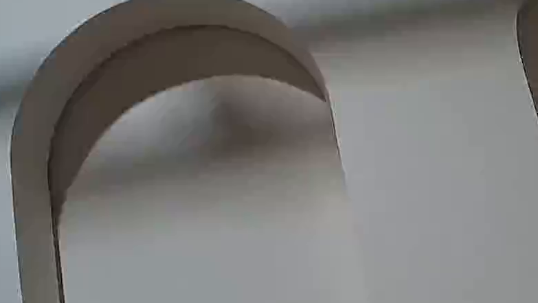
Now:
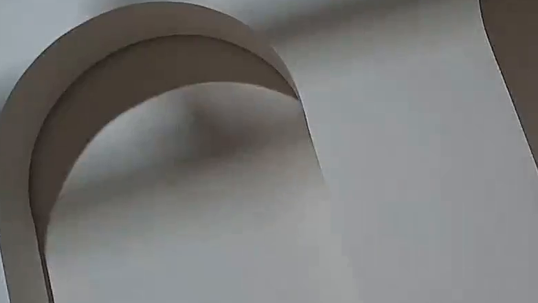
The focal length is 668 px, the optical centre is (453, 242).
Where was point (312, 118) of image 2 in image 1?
[340, 122]
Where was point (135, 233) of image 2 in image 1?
[151, 218]
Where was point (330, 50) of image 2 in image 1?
[364, 57]
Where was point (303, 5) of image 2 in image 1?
[342, 9]
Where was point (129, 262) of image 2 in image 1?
[142, 247]
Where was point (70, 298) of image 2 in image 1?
[79, 277]
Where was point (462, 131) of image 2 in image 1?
[488, 151]
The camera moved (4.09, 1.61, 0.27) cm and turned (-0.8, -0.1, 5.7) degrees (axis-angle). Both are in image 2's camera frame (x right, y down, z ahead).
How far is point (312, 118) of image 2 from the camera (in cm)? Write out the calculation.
Match in image 1: (340, 122)
Lens distortion: small
Corrected for the turn = (340, 122) rotated by (0.8, 0.1, -5.7) degrees = (329, 124)
Shift in x = 329 - 312 = 17 px
Pixels from centre = 329 - 453 = -124 px
Depth = (focal length × move right - pixels from centre × move ahead) / shift = (668 × 4.09 - (-124) × 0.27) / 17 = (2732.12 - (-33.48)) / 17 = 2765.6 / 17 = 162.7 cm
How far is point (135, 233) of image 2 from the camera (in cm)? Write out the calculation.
Match in image 1: (151, 218)
Lens distortion: too large to triangulate
Estimated depth ≈ 172.3 cm
